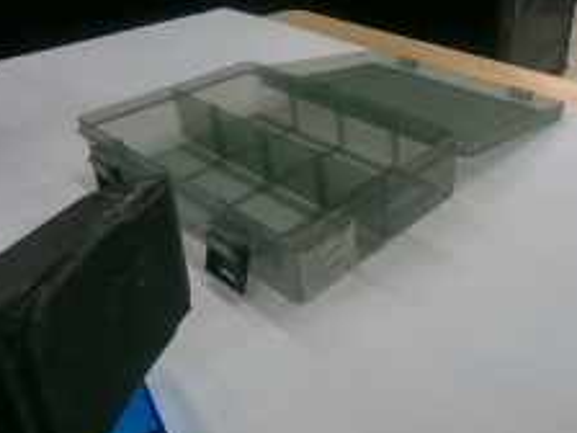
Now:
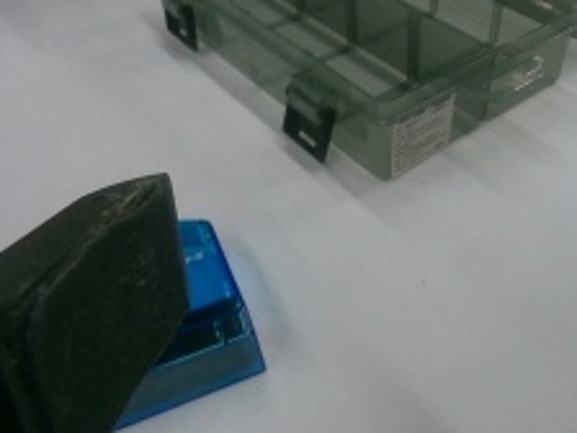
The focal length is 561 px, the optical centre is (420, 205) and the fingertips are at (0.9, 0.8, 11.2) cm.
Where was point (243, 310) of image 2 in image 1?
out of view
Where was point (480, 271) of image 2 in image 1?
[387, 376]
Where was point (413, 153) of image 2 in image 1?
[323, 276]
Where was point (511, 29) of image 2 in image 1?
[409, 153]
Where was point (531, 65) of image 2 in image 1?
[423, 186]
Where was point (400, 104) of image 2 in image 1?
[305, 235]
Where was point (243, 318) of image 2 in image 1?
out of view
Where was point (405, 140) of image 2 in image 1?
[313, 266]
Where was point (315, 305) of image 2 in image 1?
[237, 427]
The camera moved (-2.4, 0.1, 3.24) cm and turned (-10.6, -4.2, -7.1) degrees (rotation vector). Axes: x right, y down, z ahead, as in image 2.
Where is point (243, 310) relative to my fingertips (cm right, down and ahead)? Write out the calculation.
Same point in image 1: out of view, so can't triangulate
Estimated depth ≈ 16.6 cm
Right of the camera = (x - centre x) * depth / focal length = (243 - 420) * 16.6 / 561 = -5.2 cm
Down from the camera = (y - centre y) * depth / focal length = (310 - 205) * 16.6 / 561 = 3.1 cm
From the fingertips = (right, down, depth) - fingertips = (-5.2, 3.1, 16.6) - (0.9, 0.8, 11.2) = (-6.1, 2.3, 5.4) cm
Would closing now pinch that exact spot? no
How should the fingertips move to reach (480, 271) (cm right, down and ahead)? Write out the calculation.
Same point in image 1: (387, 376)
Lens distortion: small
With the camera's turn undone = (387, 376) rotated by (10.6, 4.2, 7.1) degrees = (415, 265)
Shift in x = 415 - 480 = -65 px
Pixels from centre = 415 - 420 = -5 px
Depth = (focal length * move right - pixels from centre * move ahead) / shift = (561 * (-2.4) - (-5) * 3.24) / (-65) = (-1346.4 - (-16.2)) / (-65) = -1330.2 / (-65) = 20.5 cm
Right of the camera = (x - centre x) * depth / focal length = (480 - 420) * 20.5 / 561 = 2.2 cm
Down from the camera = (y - centre y) * depth / focal length = (271 - 205) * 20.5 / 561 = 2.4 cm
From the fingertips = (right, down, depth) - fingertips = (2.2, 2.4, 20.5) - (0.9, 0.8, 11.2) = (1.3, 1.6, 9.3) cm
Would closing now pinch that exact spot? no
